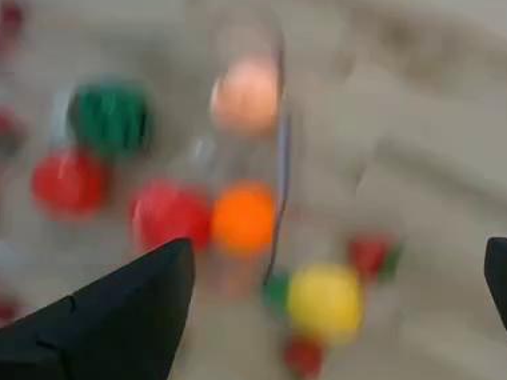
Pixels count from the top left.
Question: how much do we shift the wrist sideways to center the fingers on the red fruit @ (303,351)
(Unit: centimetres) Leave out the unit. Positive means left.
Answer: 1.8

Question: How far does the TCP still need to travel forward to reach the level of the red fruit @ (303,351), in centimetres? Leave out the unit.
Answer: 16.3

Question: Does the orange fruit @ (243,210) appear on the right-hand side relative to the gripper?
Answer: no

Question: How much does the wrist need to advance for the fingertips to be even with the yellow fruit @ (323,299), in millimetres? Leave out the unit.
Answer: 155

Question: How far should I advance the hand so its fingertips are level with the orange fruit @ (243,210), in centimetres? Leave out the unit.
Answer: 19.2

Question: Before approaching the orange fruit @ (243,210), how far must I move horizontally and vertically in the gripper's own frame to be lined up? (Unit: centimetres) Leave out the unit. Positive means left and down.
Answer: (6.1, 7.4)

